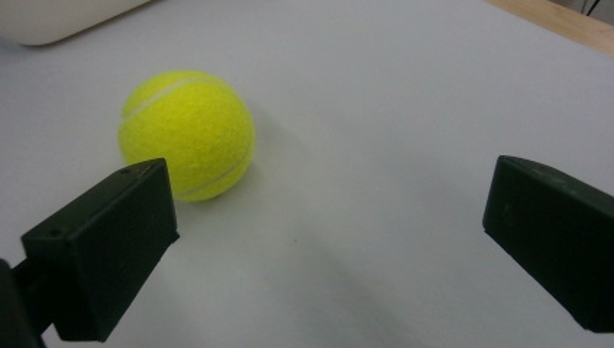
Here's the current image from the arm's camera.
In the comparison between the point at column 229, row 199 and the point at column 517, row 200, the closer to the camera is the point at column 517, row 200.
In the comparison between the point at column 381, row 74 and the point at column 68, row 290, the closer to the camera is the point at column 68, row 290.
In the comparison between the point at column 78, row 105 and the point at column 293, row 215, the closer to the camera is the point at column 293, row 215.
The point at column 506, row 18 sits 30 centimeters from the camera.
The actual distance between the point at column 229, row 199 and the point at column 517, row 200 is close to 15 centimeters.
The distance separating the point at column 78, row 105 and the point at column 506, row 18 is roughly 38 centimeters.
